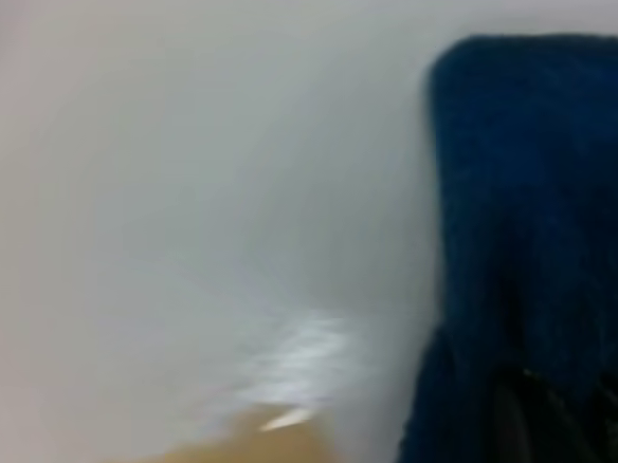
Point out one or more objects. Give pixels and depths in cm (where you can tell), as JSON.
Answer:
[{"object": "tea stain", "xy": [226, 461], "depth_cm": 13.1}, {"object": "blue rag", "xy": [533, 190]}]

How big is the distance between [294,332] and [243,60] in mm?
60

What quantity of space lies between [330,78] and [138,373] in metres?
0.075

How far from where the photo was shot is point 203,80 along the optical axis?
5.54 inches

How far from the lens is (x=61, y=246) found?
0.136 meters

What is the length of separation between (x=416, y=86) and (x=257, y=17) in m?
0.038

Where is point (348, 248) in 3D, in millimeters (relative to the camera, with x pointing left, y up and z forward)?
(-8, -4, 136)

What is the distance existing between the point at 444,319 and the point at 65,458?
82 mm

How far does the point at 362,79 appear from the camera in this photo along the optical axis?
0.463ft

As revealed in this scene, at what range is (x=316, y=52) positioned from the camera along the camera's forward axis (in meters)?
0.142

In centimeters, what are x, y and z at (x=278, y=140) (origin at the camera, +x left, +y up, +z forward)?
(0.7, 2.0, 13.9)

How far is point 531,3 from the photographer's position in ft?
0.474

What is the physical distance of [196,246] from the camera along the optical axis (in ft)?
0.445

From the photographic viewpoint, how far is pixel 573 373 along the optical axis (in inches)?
4.87

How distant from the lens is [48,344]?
0.133 meters
